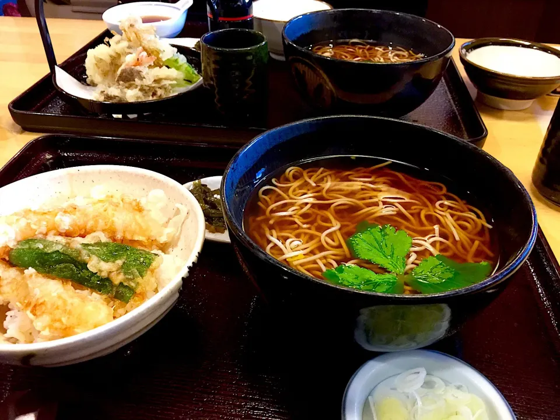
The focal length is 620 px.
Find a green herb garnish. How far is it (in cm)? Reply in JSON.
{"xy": [395, 261], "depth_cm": 35.3}
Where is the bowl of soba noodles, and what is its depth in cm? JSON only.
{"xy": [375, 228], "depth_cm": 37.6}
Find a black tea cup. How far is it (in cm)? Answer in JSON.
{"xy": [235, 70], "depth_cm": 51.7}
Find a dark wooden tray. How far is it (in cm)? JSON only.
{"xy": [219, 128], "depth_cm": 53.2}
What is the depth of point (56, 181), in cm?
41.3
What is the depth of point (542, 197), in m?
0.49
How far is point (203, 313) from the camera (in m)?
0.38
